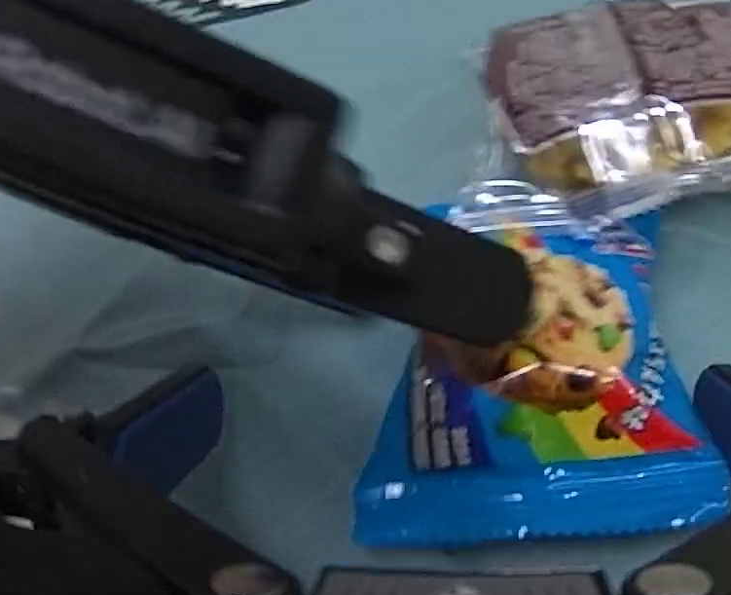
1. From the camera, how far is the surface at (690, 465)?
Approximately 11.9 cm.
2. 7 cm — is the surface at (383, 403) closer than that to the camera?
No.
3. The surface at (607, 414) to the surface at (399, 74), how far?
Approximately 17.0 cm.
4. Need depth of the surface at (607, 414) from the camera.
Approximately 12.8 cm.
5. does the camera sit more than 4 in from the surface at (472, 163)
Yes.
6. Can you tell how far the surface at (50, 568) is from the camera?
Approximately 5.9 cm.
